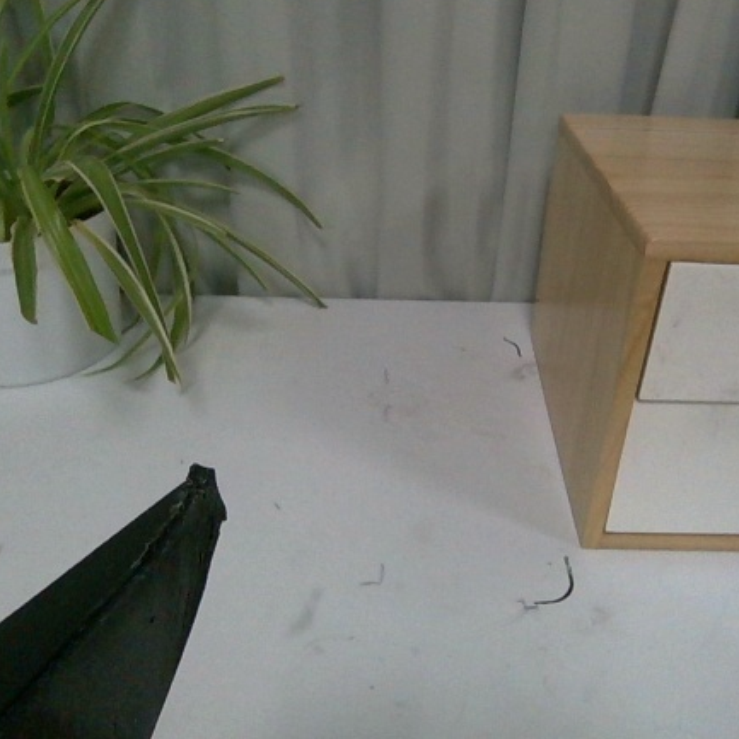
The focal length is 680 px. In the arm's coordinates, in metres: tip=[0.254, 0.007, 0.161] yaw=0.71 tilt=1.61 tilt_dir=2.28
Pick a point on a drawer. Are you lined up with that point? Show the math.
Drawer: at (721, 330)
Spot straight below the gripper: below the picture
Error right in the picture ≈ 0.143 m
Error up in the picture ≈ 0.220 m
Picture right, in the arm's axes = (cos(yaw), sin(yaw)) = (cos(0.71), sin(0.71)) = (0.758, 0.652)
Picture up, in the arm's axes = (-sin(yaw), cos(yaw)) = (-0.652, 0.758)
Move = error right × picture right + error up × picture up = 0.143 × (0.758, 0.652) + 0.220 × (-0.652, 0.758) = (-0.035, 0.260) m
New position = tip + move = (0.254, 0.007) + (-0.035, 0.260) = (0.219, 0.267) m
Length of the move = √((-0.035)² + 0.260²) = 0.262 m
Lined up (within 0.02 m)? 0.262 ≥ 0.02, so no
